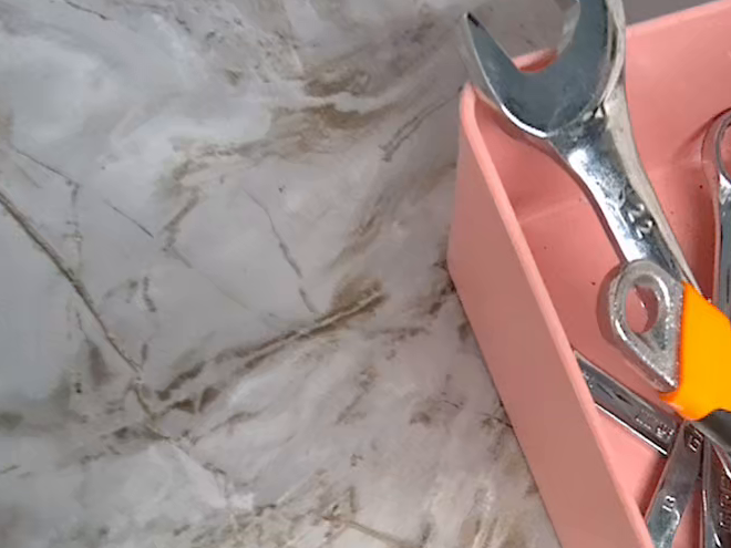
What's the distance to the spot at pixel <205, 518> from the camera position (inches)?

The depth is 9.2 inches.

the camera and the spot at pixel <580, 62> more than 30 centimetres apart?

No

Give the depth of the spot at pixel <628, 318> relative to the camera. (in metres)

The depth is 0.181 metres.

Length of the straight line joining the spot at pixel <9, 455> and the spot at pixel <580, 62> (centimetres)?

Somewhere around 18.9 centimetres.

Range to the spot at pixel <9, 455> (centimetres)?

Around 23.8 centimetres.

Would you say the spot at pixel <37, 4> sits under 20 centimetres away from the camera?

No

